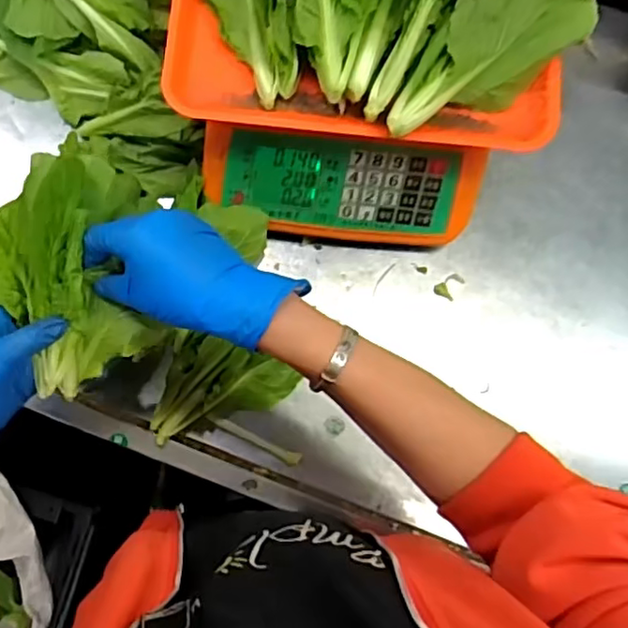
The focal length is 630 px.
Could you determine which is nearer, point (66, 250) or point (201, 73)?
point (66, 250)

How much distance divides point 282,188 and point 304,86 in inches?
3.57

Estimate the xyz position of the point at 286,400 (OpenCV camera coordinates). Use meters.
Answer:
(-0.026, 0.077, 0.563)

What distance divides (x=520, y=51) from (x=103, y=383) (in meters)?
0.43

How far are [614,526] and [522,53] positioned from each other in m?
0.34

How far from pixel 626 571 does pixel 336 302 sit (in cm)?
32.4

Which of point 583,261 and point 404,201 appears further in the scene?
point 583,261

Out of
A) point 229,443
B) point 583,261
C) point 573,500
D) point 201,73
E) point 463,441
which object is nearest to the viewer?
point 573,500

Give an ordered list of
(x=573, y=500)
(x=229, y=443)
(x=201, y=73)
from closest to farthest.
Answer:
(x=573, y=500) → (x=201, y=73) → (x=229, y=443)

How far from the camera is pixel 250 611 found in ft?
0.99

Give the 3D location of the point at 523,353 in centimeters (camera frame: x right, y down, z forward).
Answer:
(18.7, 3.6, 60.7)

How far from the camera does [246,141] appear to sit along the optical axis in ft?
1.70

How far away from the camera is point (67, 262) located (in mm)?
406

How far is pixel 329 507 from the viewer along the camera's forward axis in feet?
1.71

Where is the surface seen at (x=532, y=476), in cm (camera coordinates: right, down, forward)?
(12.0, 9.1, 37.2)

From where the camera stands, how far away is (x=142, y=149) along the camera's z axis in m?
0.57

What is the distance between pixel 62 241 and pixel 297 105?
0.21 m

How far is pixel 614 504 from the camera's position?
0.34m

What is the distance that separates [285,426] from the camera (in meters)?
0.56

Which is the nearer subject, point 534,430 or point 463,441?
point 463,441

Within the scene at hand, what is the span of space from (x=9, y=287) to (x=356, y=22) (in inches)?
12.24

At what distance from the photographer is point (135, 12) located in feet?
1.87

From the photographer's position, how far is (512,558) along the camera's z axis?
1.127 feet
